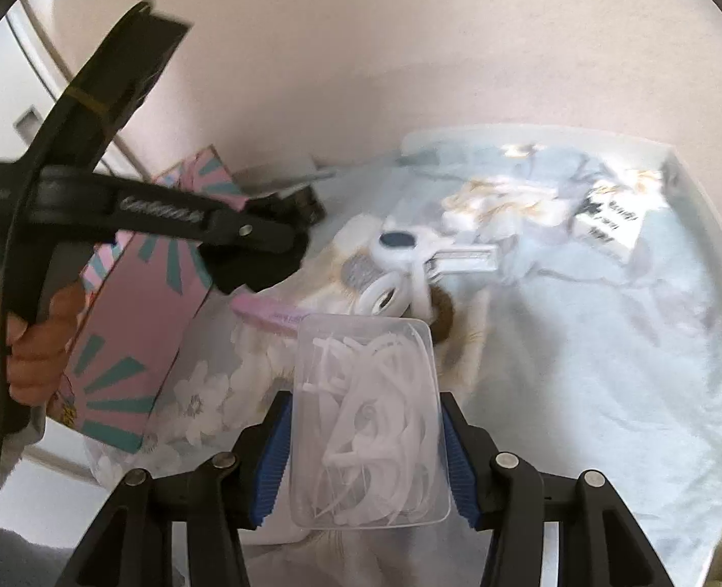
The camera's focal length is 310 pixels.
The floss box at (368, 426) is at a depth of 10.5cm.
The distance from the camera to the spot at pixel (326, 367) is 11.8cm.
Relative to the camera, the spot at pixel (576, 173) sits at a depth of 24.1cm.
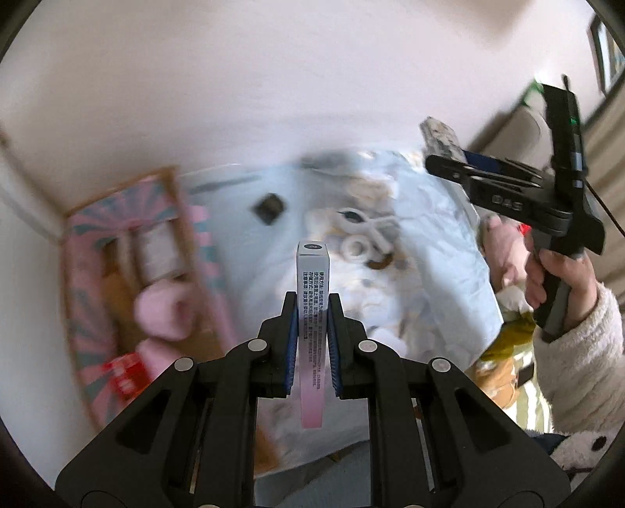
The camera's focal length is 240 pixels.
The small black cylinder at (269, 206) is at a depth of 34.7cm.
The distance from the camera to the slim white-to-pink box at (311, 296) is 10.4cm.
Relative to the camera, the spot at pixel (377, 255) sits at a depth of 36.2cm.
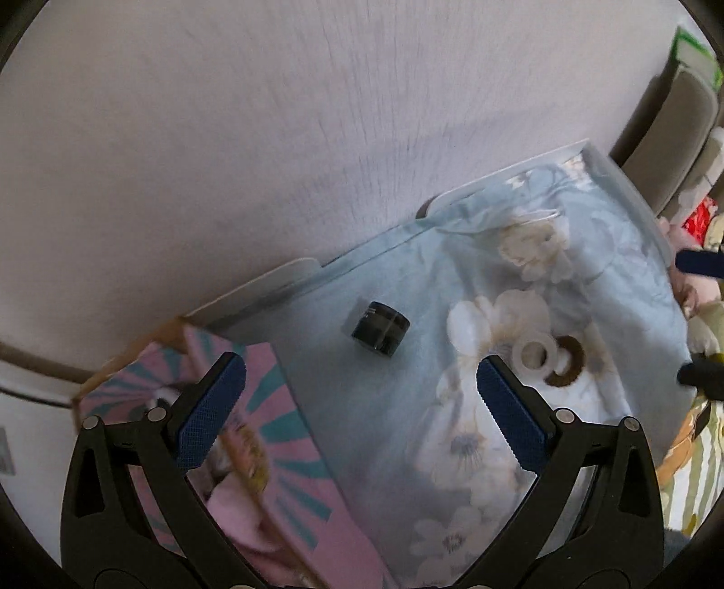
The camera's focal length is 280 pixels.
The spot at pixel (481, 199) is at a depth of 26.7cm.
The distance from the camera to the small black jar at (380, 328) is 20.9cm.
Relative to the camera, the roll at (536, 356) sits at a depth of 20.2cm.
